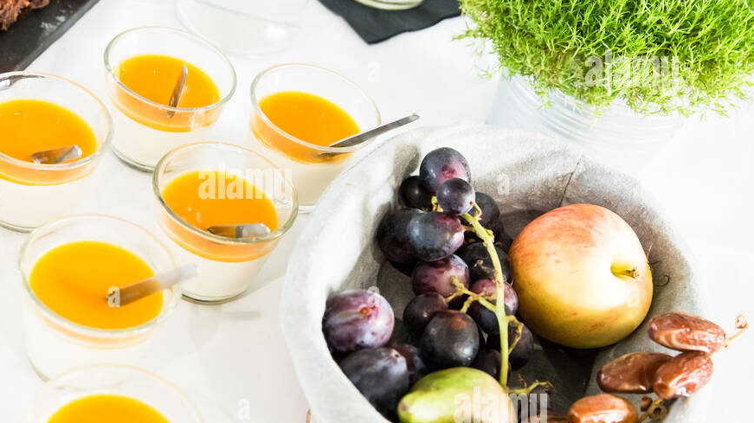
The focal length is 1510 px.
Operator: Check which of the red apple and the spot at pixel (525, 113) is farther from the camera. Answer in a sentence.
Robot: As for the red apple and the spot at pixel (525, 113), the farther away is the spot at pixel (525, 113).
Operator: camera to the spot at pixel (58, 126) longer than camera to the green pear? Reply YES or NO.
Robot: YES.
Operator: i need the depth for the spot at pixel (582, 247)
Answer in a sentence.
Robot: The spot at pixel (582, 247) is at a depth of 78.3 cm.
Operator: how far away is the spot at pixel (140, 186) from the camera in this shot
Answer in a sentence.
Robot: The spot at pixel (140, 186) appears at a camera distance of 91.6 cm.
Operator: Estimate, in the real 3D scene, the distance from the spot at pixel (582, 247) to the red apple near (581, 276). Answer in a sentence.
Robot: A straight line from the spot at pixel (582, 247) to the red apple near (581, 276) would be 1.5 cm long.
